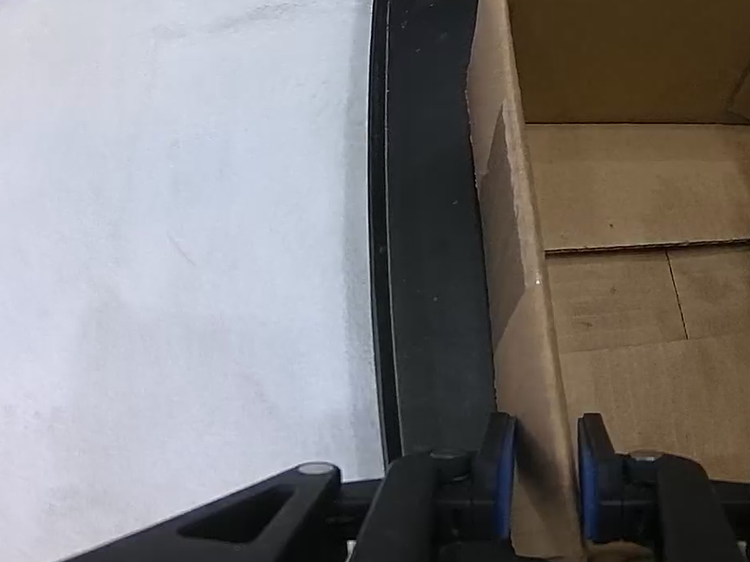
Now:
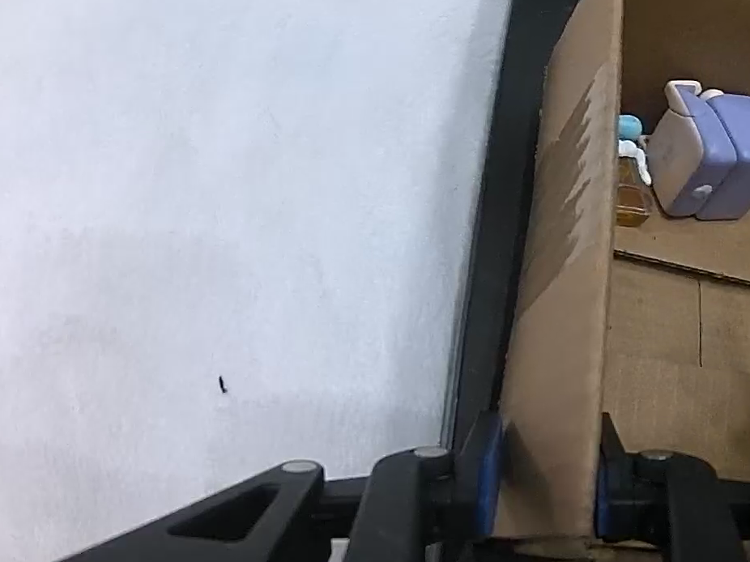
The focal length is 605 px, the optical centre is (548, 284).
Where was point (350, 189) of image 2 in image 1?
[266, 298]
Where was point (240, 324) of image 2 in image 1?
[204, 453]
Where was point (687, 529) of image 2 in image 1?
on the gripper
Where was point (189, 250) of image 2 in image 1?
[145, 396]
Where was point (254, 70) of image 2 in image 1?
[157, 205]
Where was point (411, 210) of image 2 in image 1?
[326, 302]
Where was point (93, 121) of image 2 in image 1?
[34, 297]
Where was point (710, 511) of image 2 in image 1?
on the gripper
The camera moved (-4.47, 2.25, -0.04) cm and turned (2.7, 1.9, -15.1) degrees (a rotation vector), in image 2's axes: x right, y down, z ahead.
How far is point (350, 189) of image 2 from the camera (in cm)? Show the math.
In image 1: (266, 298)
Lens distortion: too large to triangulate
Estimated depth ≈ 22.8 cm
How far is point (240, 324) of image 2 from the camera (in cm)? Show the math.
In image 1: (204, 453)
Lens distortion: too large to triangulate
Estimated depth ≈ 19.4 cm
